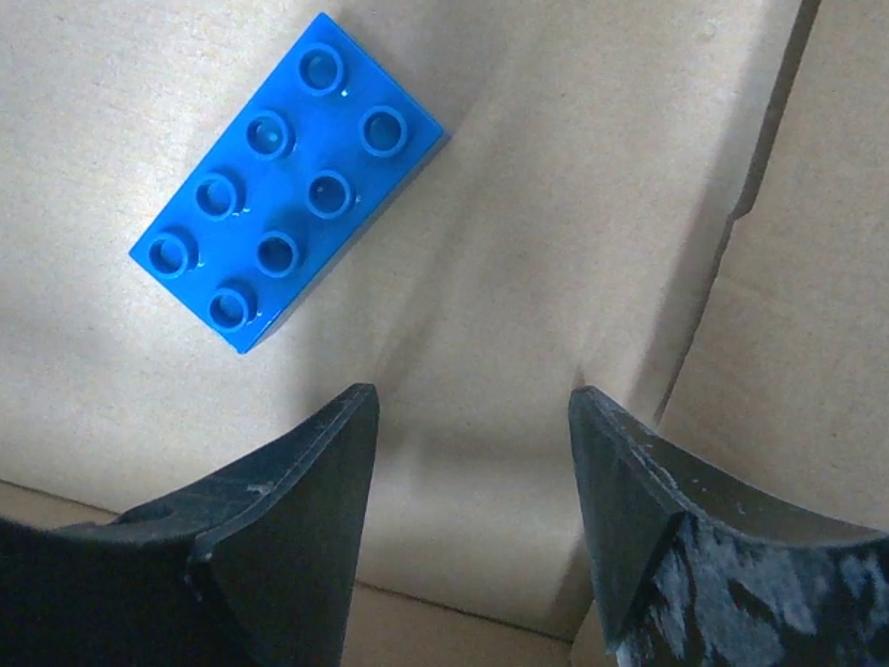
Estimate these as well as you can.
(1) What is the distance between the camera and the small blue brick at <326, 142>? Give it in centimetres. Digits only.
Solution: 12.7
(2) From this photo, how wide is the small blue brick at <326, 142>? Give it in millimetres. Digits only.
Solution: 33
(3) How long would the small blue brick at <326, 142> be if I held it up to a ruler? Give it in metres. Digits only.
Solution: 0.064
